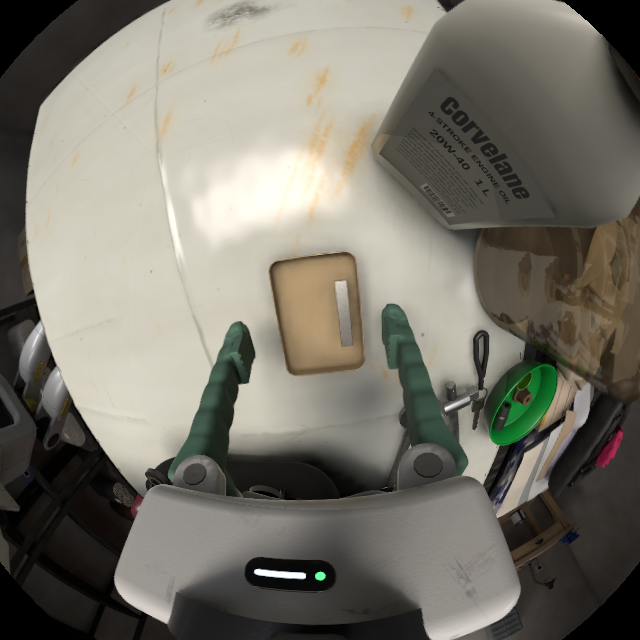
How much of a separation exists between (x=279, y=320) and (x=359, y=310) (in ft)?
0.239

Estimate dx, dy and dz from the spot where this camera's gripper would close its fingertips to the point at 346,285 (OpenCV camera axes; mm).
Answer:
(26, -39, 26)

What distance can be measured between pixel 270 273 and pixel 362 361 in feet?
0.387

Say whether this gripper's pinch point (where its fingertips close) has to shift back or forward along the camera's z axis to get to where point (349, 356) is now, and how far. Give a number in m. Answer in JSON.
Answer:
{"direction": "forward", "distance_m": 0.058}

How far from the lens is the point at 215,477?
0.205 ft

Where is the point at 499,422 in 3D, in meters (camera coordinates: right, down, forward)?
(0.238, 0.136, 0.238)

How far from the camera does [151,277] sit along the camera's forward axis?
21.3 cm

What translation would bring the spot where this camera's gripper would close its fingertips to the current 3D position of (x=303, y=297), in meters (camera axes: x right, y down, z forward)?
(-0.012, -0.030, 0.041)

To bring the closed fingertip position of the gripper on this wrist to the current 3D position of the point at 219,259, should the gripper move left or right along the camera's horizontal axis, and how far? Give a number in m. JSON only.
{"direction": "left", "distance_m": 0.091}

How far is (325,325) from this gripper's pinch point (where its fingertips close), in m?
0.050

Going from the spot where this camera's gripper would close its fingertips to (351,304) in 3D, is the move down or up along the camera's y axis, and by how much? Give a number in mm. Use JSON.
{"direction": "up", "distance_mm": 24}

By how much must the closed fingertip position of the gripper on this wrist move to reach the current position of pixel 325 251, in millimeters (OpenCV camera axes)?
(8, -70, 30)

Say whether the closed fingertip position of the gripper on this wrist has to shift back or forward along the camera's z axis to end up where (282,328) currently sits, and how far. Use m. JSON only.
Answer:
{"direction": "forward", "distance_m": 0.047}

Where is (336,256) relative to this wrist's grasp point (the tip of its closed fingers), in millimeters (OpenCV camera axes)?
(18, -65, 30)

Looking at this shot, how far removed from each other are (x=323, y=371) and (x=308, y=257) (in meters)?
0.107

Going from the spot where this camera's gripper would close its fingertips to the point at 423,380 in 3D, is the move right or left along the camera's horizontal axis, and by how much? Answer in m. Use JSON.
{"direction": "right", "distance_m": 0.049}

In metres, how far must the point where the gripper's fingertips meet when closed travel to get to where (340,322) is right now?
0.043

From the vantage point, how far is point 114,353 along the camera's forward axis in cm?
24.3

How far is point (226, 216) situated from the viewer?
19.7 centimetres

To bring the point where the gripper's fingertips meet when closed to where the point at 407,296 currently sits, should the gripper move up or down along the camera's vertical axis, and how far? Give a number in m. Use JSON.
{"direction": "up", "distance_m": 0.032}
